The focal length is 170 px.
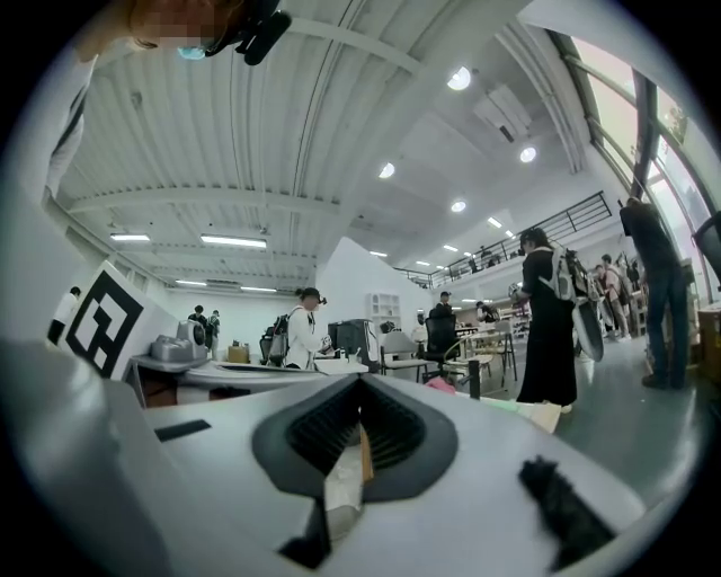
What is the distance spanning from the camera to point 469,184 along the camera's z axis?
490.9 centimetres

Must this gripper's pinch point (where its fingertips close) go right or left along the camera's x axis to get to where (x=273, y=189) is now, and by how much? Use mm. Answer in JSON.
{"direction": "left", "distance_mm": 1175}

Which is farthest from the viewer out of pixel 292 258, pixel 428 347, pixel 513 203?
pixel 513 203

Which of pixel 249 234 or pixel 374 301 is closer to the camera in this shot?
pixel 249 234

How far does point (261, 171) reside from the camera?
1479mm

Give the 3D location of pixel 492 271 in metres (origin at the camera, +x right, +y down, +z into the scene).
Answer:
(4.506, -0.669, 5.081)

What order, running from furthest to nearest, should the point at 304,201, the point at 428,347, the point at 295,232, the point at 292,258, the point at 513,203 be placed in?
the point at 513,203, the point at 292,258, the point at 295,232, the point at 428,347, the point at 304,201

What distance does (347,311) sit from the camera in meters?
3.98

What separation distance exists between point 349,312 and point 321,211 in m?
2.48

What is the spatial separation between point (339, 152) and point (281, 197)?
969mm

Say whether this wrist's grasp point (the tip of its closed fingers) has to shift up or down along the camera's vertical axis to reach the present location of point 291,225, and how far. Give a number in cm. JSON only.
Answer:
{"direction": "up", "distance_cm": 115.5}

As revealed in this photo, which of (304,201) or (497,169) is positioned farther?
(497,169)

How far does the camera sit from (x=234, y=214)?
215.9 cm

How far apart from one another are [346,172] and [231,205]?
1.77 meters

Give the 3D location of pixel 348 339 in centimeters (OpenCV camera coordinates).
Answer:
(-27.5, 89.6, 297.9)

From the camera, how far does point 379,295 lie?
15.215 ft

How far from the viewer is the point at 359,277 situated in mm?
4530

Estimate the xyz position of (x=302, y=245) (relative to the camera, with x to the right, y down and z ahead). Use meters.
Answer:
(-1.265, -0.928, 3.314)

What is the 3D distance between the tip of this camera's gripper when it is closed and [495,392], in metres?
2.20

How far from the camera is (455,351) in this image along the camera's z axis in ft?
6.83

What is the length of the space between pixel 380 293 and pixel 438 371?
2.79m

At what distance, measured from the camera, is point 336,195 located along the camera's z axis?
2.11m

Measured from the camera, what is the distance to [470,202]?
18.266ft

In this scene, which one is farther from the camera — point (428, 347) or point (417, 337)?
point (417, 337)

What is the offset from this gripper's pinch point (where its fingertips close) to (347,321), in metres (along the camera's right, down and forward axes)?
(-0.293, 0.527, 2.952)

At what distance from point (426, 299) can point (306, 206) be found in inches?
198.29

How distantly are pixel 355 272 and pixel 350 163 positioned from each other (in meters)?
3.01
